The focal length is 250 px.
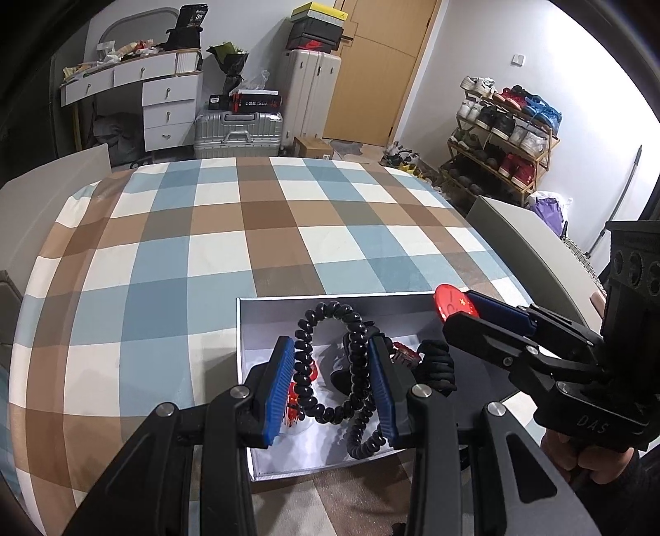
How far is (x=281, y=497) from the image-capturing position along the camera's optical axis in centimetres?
11.5

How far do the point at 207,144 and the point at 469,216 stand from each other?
1231 mm

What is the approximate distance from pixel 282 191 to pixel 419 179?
34.9 centimetres

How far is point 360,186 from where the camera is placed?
41.8 centimetres

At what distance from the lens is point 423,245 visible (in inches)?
13.29

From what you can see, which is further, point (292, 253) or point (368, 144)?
point (368, 144)

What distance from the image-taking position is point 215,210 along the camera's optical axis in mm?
287

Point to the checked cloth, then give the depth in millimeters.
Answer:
(206, 248), 242 millimeters

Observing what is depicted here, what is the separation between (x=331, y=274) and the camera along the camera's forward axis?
0.841 ft

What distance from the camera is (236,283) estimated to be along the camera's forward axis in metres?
0.221

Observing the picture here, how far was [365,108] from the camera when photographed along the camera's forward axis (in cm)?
185.2

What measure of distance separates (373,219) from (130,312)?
12.54 inches

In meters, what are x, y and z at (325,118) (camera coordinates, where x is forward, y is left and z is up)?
(1.382, 0.034, 1.040)

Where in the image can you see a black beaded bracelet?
(326, 359)

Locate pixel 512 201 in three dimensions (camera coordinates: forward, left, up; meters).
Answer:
(1.158, -1.070, 0.476)

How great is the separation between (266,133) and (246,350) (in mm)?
1312

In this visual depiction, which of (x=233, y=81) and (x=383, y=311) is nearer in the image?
(x=383, y=311)

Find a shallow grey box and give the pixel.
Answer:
[243, 330]

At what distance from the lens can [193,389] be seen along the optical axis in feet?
0.487

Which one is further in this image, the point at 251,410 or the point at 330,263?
the point at 330,263
